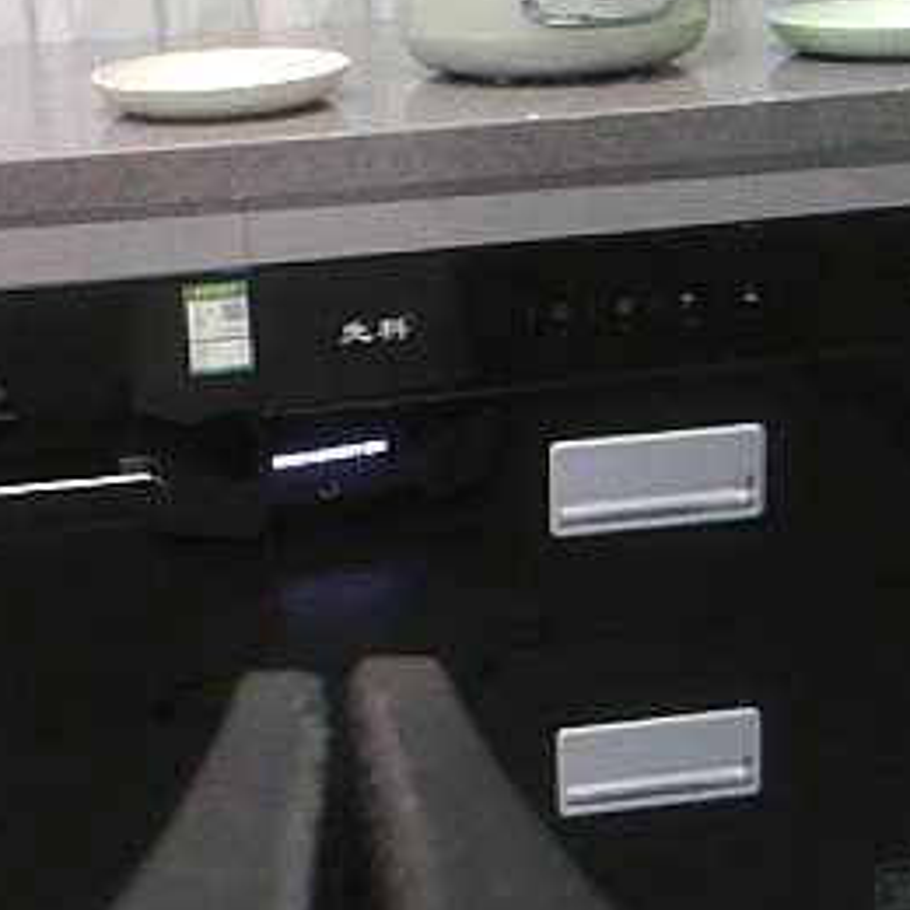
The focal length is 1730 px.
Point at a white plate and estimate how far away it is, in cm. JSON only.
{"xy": [204, 85], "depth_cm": 131.5}
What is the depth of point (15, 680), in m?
1.255
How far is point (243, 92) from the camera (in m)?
1.221
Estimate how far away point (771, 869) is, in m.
1.405
